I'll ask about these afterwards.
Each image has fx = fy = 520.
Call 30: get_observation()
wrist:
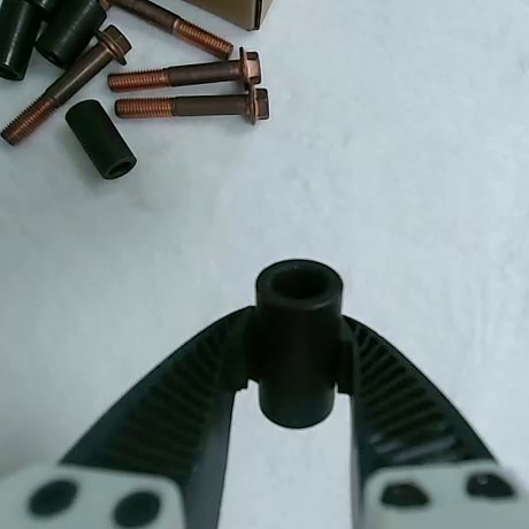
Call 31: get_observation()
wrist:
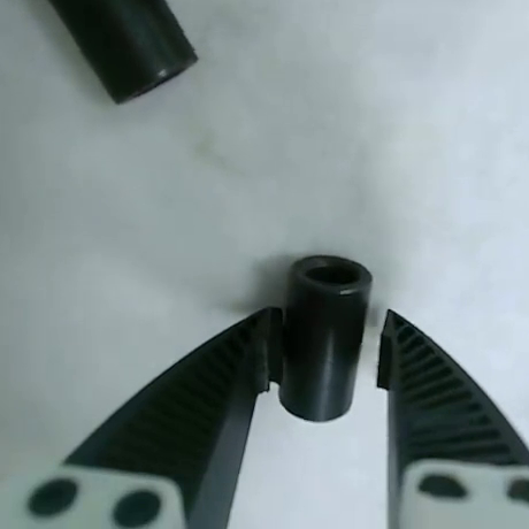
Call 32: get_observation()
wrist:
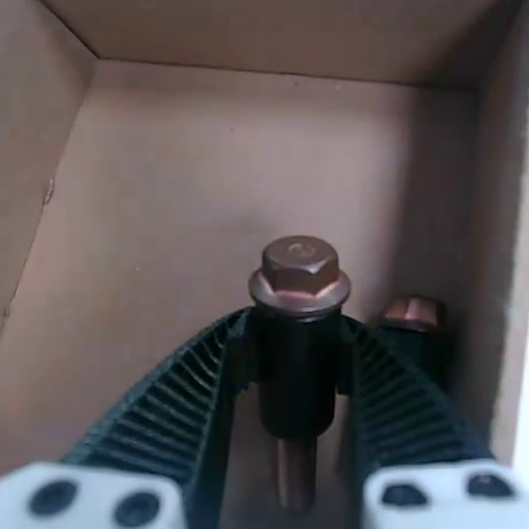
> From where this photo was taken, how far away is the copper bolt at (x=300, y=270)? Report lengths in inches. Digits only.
4.4
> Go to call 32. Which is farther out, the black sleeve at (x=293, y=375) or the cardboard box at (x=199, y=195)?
cardboard box
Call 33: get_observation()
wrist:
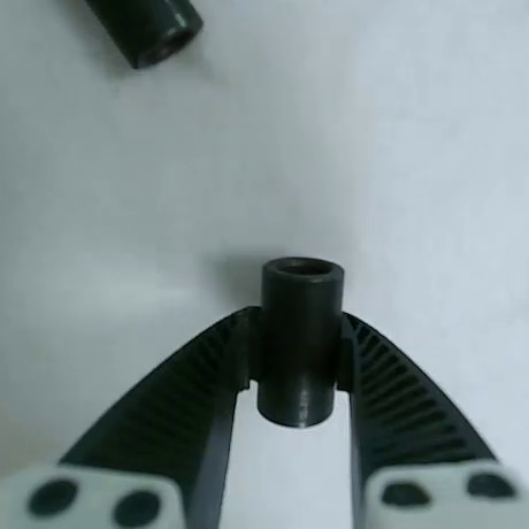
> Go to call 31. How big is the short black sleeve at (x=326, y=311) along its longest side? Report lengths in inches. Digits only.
1.7
